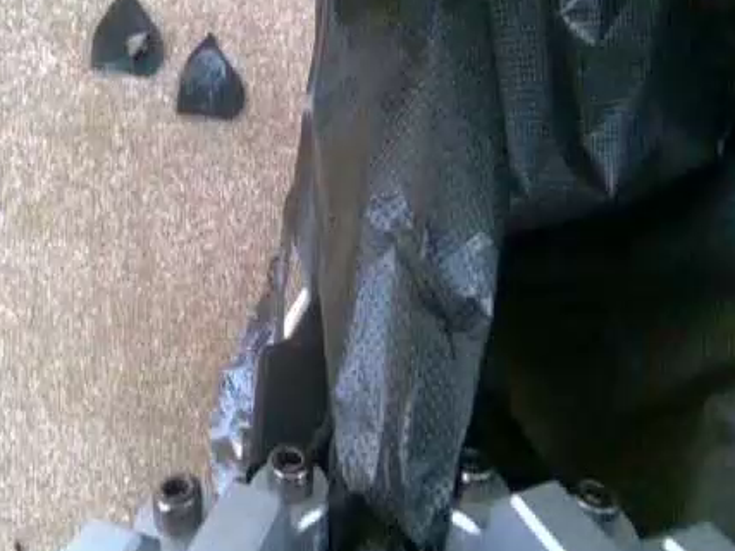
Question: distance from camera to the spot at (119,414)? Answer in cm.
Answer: The spot at (119,414) sits about 31.3 cm away.

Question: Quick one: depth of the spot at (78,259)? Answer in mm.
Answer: Looks like 322 mm.

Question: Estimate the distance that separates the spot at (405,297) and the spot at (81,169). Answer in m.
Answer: approx 0.305 m

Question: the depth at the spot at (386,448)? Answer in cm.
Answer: It's roughly 9.4 cm from the lens.

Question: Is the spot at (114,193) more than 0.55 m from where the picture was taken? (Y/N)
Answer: N

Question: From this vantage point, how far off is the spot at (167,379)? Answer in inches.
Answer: I'd estimate 12.9 in.

